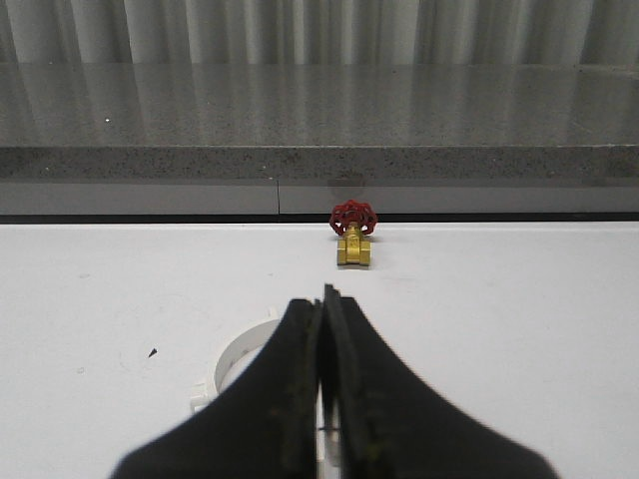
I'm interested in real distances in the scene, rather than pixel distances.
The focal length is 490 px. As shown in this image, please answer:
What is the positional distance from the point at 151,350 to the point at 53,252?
0.714 feet

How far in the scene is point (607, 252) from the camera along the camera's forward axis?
0.51 metres

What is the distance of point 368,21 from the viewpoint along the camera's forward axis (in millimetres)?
1032

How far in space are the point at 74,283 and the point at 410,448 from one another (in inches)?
18.97

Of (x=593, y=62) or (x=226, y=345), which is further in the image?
(x=593, y=62)

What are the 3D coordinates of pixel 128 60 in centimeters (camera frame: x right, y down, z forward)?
(-43.5, -35.6, 111.8)

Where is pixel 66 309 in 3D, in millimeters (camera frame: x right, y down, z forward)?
(-224, 82, 436)

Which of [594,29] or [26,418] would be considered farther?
[594,29]

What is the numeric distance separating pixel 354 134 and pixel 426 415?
0.54 metres

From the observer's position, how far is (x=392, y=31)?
41.16 inches

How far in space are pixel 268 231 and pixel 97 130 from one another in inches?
9.91

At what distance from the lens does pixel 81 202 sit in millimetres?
589

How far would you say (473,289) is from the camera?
1.507 feet

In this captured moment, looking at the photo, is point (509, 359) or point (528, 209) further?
point (528, 209)

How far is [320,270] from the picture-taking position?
0.49 m

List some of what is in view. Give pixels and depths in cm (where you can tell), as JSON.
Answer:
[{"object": "red handwheel", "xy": [353, 213], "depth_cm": 53.1}, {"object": "white half-ring drainage pipe clamp", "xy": [238, 351]}]

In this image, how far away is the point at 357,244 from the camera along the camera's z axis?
1.624 ft

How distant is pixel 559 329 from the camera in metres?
0.41
